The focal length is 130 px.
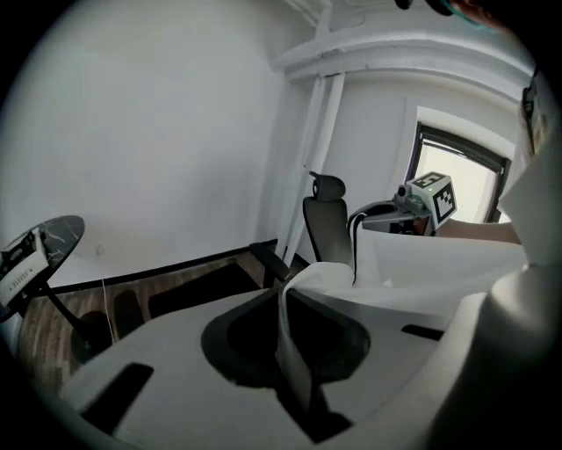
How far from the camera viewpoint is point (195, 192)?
949 mm

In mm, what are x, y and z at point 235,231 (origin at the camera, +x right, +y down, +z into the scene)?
(-483, 80, 1388)

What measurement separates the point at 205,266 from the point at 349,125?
76.79 inches

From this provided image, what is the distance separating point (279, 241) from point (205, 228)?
2.637ft

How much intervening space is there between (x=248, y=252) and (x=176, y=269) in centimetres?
83.8

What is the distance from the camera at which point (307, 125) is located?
100.1 cm

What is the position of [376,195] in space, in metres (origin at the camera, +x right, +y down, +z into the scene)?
(0.750, -0.225, 0.895)

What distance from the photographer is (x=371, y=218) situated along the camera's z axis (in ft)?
0.61

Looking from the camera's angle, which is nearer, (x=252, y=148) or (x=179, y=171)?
(x=179, y=171)

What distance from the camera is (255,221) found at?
4.943 feet

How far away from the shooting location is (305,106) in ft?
3.99

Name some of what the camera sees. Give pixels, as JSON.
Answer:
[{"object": "white cloth", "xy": [295, 352]}]

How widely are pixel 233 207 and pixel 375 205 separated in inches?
47.56

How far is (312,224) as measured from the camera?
2.104 ft

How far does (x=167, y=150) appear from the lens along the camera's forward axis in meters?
0.68

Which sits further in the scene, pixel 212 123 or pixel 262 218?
pixel 262 218

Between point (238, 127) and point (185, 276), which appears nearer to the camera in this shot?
point (238, 127)

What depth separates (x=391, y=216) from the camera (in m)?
0.17
